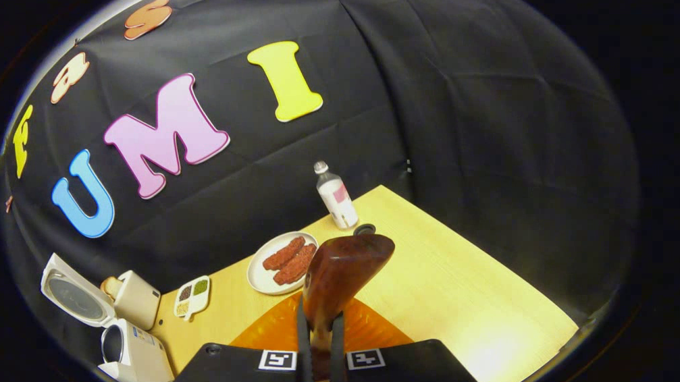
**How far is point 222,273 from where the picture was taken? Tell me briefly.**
About 0.537 meters.

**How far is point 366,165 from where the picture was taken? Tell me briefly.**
About 0.810 meters.

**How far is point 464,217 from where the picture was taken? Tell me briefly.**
About 0.773 meters.

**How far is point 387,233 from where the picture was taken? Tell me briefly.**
About 0.473 meters.

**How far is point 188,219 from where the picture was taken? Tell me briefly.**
About 0.562 meters.

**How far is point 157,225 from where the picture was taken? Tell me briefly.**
About 0.509 meters.

